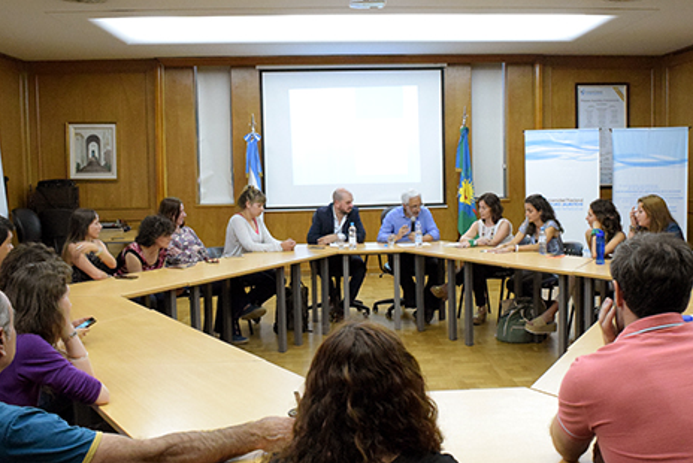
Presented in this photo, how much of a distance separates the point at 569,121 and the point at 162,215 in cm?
584

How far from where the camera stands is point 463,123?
9.08 meters

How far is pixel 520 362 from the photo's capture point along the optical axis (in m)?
5.09

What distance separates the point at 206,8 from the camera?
6.47 meters

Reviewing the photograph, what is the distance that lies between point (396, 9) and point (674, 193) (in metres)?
4.16

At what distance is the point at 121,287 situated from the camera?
4.74 metres

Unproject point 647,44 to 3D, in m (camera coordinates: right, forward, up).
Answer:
(3.65, 8.28, 2.28)

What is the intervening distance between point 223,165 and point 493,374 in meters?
5.61

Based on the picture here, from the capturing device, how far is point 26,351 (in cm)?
226

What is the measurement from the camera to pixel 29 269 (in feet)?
8.59

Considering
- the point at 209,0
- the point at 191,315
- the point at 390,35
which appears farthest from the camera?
the point at 390,35

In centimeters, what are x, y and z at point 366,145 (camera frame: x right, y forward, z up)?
(27, 922, 112)

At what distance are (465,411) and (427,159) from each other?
7.17 m

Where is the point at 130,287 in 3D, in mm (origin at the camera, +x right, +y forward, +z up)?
(-1399, 4731, -365)

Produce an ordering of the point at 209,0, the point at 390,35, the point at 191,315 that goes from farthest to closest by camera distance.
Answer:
the point at 390,35 → the point at 209,0 → the point at 191,315

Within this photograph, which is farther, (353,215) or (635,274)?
(353,215)

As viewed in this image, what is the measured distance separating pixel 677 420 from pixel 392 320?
5.31m

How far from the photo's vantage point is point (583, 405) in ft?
4.87

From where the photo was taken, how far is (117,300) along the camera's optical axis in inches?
170

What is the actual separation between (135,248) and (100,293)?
858 millimetres

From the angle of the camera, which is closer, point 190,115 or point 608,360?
point 608,360

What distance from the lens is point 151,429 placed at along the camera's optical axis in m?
2.21
